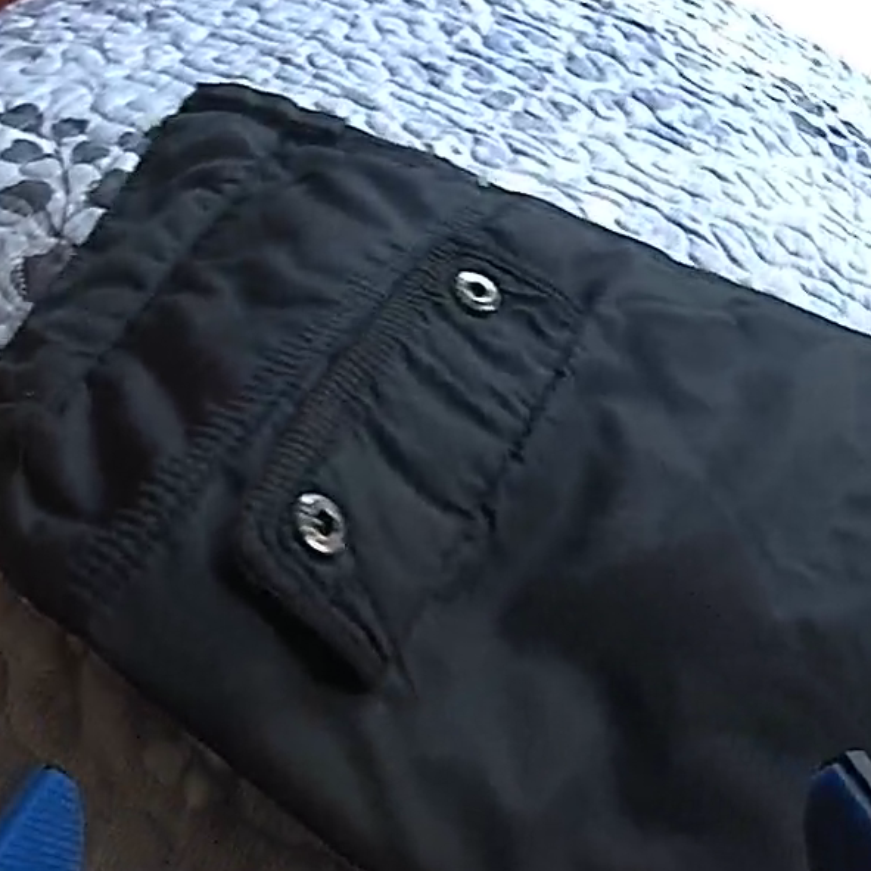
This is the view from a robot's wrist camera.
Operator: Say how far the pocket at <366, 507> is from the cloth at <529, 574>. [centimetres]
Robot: Around 4.1 centimetres.
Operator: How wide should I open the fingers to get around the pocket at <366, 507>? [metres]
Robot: Probably around 0.046 metres.
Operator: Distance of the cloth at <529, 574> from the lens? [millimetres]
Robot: Somewhere near 196 millimetres.
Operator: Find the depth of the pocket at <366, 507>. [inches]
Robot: The pocket at <366, 507> sits about 7.0 inches away.
